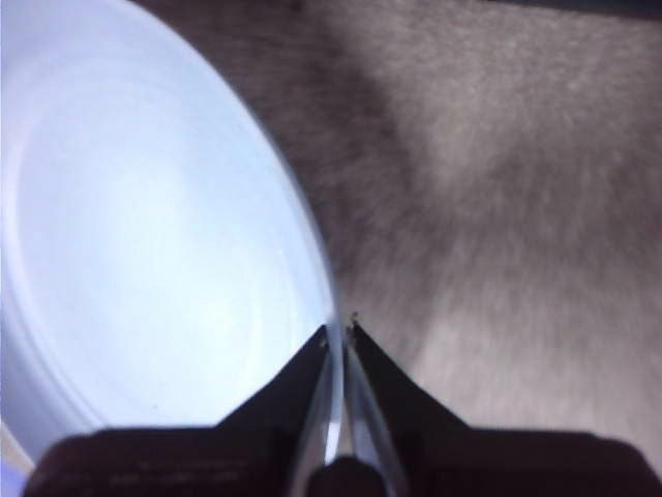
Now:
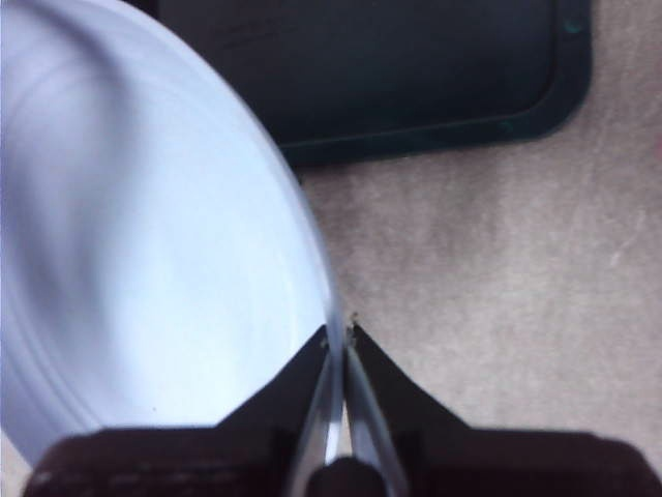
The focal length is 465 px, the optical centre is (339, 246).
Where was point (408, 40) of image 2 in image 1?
out of view
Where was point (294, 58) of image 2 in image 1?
out of view
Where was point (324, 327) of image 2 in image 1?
on the gripper
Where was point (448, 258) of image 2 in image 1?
[523, 209]
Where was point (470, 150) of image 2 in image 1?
[638, 25]
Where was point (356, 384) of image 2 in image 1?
on the gripper
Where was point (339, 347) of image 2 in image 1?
on the gripper
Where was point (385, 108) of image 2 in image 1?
out of view
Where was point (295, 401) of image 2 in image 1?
on the gripper
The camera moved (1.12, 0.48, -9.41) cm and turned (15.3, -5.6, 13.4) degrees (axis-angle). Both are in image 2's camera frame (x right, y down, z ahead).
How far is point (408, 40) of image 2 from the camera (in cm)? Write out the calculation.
Match in image 1: out of view, so can't triangulate
Depth ~ 21.1 cm
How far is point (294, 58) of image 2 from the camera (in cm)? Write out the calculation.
Match in image 1: out of view, so can't triangulate
Depth ~ 23.8 cm
